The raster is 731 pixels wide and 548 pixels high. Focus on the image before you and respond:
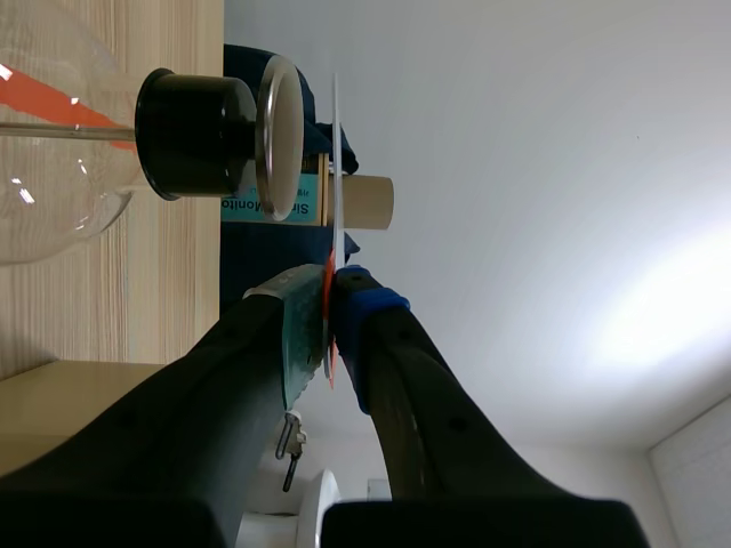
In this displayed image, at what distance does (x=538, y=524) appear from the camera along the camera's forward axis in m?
0.042

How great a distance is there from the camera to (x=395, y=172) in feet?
3.635

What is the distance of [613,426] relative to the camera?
2100mm

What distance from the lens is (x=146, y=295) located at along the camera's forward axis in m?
0.351

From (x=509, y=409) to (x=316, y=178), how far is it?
1771 millimetres

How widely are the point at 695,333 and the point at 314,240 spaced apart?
1542 millimetres

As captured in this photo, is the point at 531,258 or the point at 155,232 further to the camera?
the point at 531,258

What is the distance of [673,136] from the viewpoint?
1007 millimetres

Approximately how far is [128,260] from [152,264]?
0.034 metres

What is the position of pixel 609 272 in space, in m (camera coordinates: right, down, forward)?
(0.710, 0.002, 1.330)

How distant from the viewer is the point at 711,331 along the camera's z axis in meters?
1.508

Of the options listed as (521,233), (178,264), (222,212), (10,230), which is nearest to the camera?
(10,230)

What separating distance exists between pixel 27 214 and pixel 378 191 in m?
0.528

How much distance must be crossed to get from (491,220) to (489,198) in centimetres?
7.9

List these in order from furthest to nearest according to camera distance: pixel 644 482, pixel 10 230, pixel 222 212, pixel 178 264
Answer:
pixel 644 482, pixel 222 212, pixel 178 264, pixel 10 230

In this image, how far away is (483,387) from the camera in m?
1.898

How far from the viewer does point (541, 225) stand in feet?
3.981

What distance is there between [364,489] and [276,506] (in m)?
0.450

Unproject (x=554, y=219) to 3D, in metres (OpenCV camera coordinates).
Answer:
(0.489, -0.139, 1.198)

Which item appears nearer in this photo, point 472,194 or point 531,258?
point 472,194

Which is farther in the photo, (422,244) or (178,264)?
(422,244)

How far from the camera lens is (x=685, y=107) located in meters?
0.958

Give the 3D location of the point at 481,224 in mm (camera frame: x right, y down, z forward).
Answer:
(298, -129, 1223)
